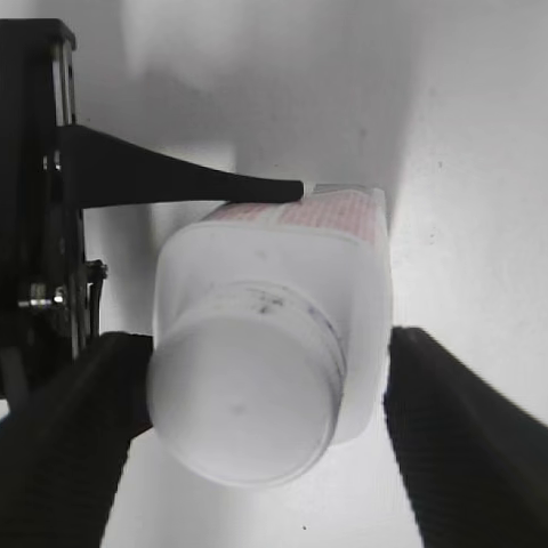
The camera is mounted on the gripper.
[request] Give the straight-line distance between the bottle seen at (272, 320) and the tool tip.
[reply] Measured from the fingertips, the bottle seen at (272, 320) is 20 millimetres away.
